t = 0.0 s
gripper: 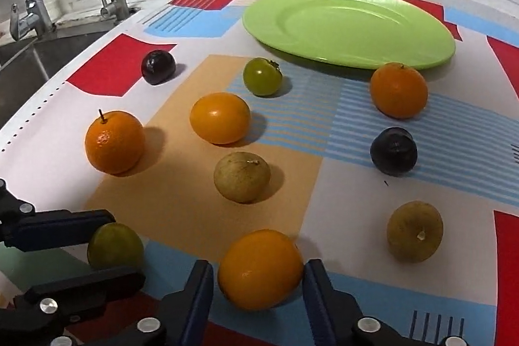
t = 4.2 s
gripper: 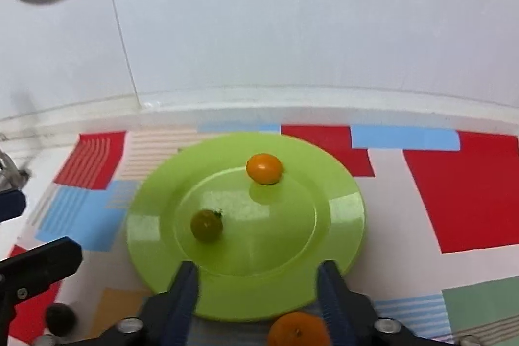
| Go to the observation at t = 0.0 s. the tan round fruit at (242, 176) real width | 2.8 centimeters |
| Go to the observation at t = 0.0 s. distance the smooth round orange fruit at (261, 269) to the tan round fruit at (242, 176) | 5.0 centimeters |
